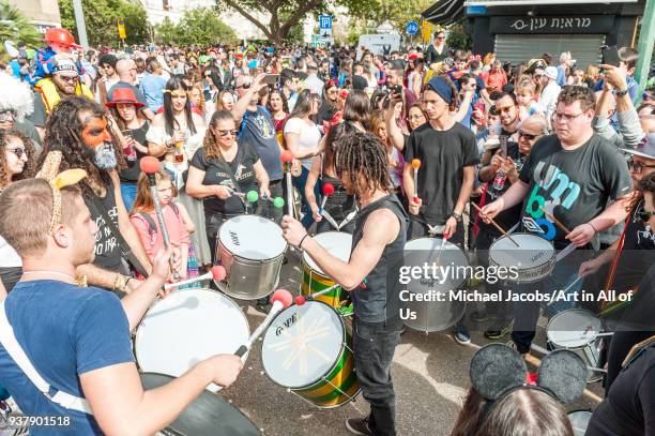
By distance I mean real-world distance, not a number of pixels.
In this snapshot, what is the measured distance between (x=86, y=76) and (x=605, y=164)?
10280 millimetres

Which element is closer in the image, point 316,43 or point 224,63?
point 224,63

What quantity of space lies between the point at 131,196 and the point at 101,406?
11.8 feet

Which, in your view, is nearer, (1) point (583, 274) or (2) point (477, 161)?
(1) point (583, 274)

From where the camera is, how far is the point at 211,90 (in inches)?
402

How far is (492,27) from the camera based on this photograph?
741 inches

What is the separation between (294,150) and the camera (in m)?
4.93

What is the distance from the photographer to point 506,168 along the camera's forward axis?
11.8 ft

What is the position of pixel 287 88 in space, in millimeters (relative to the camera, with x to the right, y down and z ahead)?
(-746, -2406, 8297)

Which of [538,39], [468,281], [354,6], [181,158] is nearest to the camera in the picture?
[468,281]

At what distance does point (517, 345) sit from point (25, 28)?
53.6 ft

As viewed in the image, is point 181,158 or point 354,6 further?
point 354,6

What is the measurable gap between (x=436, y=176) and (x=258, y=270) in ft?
5.34

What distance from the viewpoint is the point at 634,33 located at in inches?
684

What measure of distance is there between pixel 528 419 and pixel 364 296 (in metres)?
1.37

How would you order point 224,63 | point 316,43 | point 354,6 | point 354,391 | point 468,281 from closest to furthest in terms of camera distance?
1. point 354,391
2. point 468,281
3. point 224,63
4. point 316,43
5. point 354,6

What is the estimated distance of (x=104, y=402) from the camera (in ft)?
3.88

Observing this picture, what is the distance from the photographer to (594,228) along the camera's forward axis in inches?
111

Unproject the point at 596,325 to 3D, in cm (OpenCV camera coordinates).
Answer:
(165, 66, 274)

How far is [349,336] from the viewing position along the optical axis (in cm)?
262

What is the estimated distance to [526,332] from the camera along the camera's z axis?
3357mm

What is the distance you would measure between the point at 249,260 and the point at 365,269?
1313 millimetres

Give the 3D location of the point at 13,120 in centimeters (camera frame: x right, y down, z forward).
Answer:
(-252, -78, 359)
